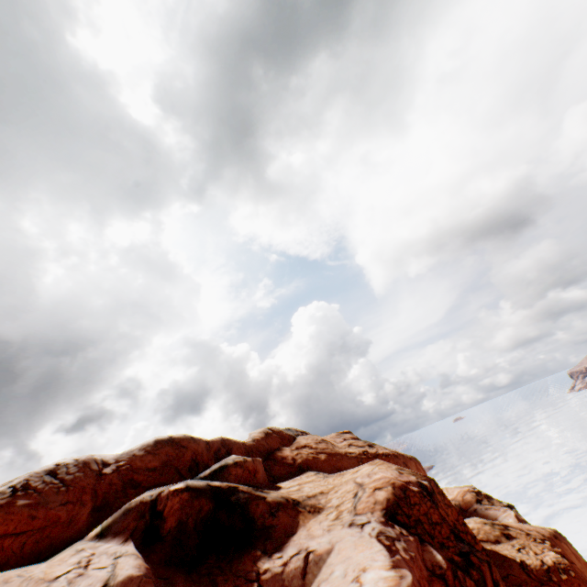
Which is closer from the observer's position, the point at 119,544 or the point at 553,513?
the point at 119,544

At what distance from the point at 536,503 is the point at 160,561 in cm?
8853

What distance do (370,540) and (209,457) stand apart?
1532 cm

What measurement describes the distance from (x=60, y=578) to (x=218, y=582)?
6.49 m

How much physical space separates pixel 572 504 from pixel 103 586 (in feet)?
284

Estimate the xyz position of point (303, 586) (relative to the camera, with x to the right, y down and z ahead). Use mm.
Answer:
(435, 13237, 13258)

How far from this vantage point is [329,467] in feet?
97.0

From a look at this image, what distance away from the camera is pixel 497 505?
36.6m

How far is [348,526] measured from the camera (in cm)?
1595

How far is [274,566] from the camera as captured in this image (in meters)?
14.2

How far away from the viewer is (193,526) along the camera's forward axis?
1631 centimetres

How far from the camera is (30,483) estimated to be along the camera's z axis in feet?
60.7

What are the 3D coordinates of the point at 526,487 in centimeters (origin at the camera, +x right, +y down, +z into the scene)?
(6174, 5131, 7762)

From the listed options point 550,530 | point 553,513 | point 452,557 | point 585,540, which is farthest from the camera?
point 553,513

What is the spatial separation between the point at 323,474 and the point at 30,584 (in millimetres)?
20608

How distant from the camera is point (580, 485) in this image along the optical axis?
217ft

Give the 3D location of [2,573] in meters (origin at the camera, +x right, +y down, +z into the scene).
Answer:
(-12.71, 12.23, 12.81)

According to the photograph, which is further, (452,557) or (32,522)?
(32,522)

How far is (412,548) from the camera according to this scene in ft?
45.0

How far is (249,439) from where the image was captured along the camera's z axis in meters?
30.7

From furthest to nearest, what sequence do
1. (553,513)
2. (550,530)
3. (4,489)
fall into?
1. (553,513)
2. (550,530)
3. (4,489)

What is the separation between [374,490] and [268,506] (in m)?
6.68

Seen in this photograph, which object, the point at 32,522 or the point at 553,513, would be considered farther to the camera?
the point at 553,513
